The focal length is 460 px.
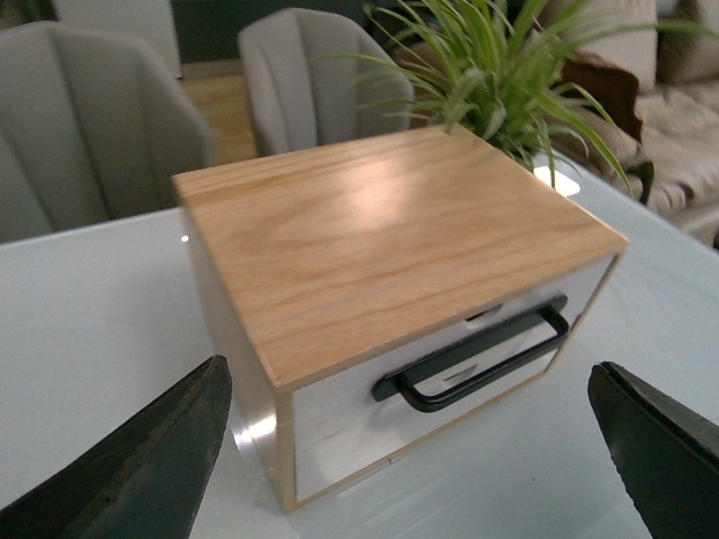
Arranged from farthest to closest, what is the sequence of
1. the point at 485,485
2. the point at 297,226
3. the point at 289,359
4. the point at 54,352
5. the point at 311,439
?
the point at 54,352, the point at 485,485, the point at 297,226, the point at 311,439, the point at 289,359

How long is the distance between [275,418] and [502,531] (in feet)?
0.898

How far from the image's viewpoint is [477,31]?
0.605m

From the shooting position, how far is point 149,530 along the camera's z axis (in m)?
0.072

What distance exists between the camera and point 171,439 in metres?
0.077

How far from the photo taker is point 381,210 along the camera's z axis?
41.8cm

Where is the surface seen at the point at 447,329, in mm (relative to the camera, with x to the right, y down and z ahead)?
(64, 44, 338)

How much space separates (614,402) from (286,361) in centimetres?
21.5

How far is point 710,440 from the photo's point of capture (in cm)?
7.4

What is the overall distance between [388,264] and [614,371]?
270 mm

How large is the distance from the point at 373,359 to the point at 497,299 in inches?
4.34

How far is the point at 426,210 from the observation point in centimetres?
42.5

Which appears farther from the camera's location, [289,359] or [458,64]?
[458,64]

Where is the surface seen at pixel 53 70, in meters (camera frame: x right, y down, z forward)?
(-0.566, -0.367, 0.854)

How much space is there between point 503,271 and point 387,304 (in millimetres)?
106

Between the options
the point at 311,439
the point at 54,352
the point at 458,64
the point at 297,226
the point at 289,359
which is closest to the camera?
the point at 289,359

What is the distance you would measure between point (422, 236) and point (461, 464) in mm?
245

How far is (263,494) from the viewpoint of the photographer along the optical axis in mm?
425

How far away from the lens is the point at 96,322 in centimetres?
56.8

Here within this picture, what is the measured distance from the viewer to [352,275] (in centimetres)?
34.8

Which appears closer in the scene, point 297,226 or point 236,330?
point 236,330

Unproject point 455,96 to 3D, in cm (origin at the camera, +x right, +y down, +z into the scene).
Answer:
(11.8, -21.4, 57.0)

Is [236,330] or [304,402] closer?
[304,402]
